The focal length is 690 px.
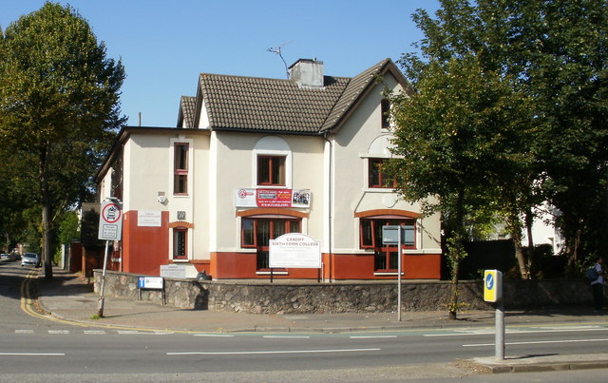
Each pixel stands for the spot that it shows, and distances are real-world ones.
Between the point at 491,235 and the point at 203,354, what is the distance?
43.3 meters

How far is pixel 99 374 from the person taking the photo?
34.2 ft

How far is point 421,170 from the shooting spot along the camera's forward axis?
2012 centimetres

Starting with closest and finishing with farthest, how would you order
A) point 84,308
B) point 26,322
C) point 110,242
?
1. point 26,322
2. point 84,308
3. point 110,242

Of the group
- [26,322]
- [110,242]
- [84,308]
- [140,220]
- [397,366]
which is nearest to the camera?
[397,366]

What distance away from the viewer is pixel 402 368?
11359 mm

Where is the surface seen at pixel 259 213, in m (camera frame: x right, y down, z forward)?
(-1.79, 0.89, 28.22)

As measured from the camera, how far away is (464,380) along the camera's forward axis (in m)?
10.4

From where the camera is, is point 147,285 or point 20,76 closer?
point 147,285

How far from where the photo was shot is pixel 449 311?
68.3 ft

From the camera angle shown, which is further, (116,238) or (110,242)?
(110,242)

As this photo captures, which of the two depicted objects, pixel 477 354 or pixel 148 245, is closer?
pixel 477 354

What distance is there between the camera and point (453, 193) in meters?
22.3

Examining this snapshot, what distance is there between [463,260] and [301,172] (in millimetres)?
10483

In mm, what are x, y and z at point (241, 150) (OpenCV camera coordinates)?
(-2548, -1673, 28453)

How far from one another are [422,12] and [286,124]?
737 centimetres

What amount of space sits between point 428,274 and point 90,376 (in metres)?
20.5

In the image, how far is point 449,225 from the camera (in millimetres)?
32094

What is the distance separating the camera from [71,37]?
3438 centimetres

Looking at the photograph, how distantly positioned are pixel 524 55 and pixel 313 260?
991 cm

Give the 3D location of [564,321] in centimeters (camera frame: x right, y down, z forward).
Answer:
(791, 395, 2108)

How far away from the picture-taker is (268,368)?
449 inches

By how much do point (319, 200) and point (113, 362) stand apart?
1797 centimetres
